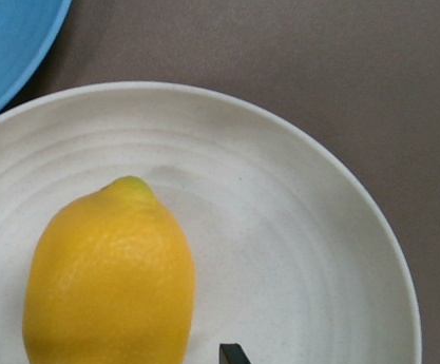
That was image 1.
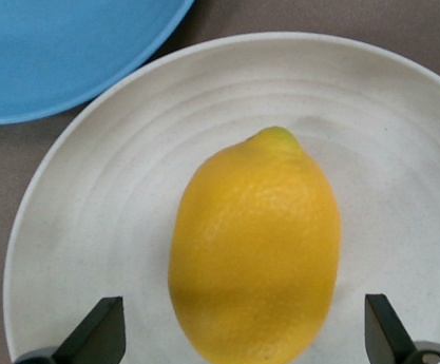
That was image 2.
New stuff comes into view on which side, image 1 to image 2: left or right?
left
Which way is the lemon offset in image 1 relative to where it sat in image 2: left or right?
left
